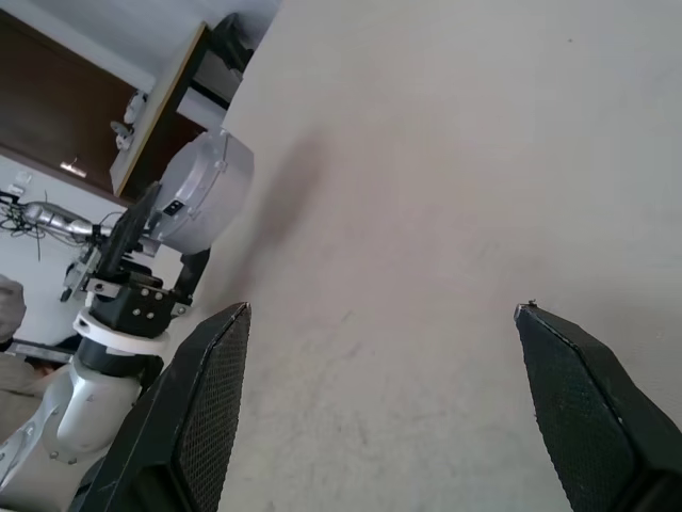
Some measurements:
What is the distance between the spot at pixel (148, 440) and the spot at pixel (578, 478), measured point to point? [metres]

0.072 m

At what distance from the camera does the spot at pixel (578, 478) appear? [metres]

0.073 m

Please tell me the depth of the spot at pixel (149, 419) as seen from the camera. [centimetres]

6.4 cm

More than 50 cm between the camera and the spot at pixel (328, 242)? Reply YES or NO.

NO

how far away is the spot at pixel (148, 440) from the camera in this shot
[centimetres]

6.1 cm

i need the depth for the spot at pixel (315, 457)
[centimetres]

18.7 cm

